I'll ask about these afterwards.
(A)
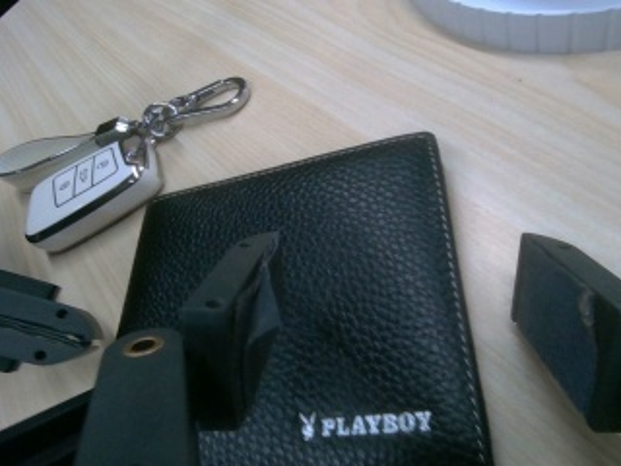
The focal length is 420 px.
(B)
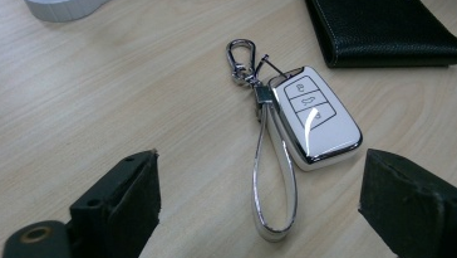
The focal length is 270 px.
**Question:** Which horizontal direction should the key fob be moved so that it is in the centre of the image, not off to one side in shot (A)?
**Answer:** right

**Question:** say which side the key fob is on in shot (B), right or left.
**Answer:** right

